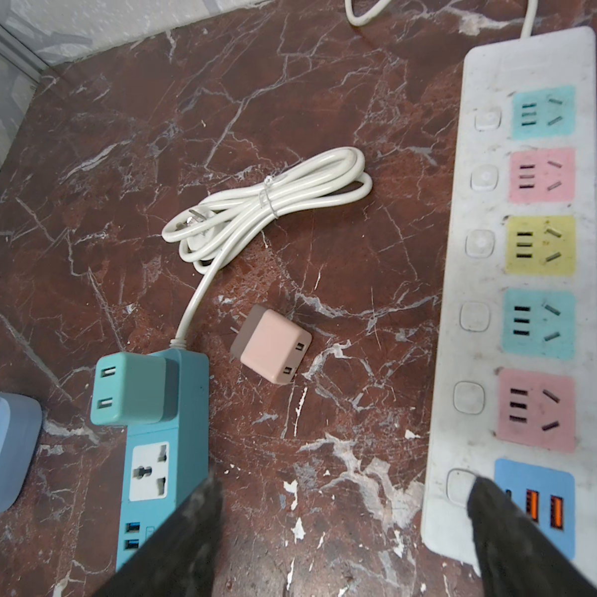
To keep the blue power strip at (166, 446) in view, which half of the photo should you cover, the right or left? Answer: Right.
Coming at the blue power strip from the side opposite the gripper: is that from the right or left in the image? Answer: Left.
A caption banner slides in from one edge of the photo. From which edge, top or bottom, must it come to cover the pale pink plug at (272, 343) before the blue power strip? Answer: Top.
